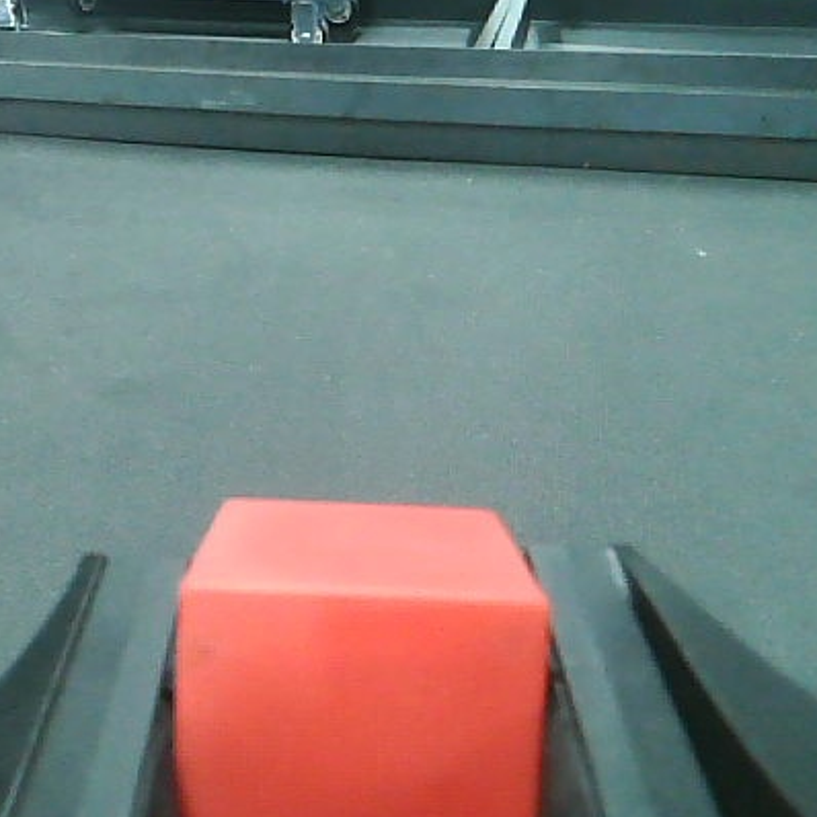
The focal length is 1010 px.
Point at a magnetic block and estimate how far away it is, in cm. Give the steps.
Position in the image: (366, 643)
Edges: (178, 682), (545, 692)
Size in pixels = sqrt((545 - 178)^2 + (692 - 682)^2) = 367 px
True size ≈ 3.3 cm
Distance = focal length * true size / size in pixels = 1010 * 3.3 / 367 = 9.1 cm
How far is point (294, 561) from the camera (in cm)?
9.5
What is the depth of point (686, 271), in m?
0.774
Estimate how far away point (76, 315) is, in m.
0.735
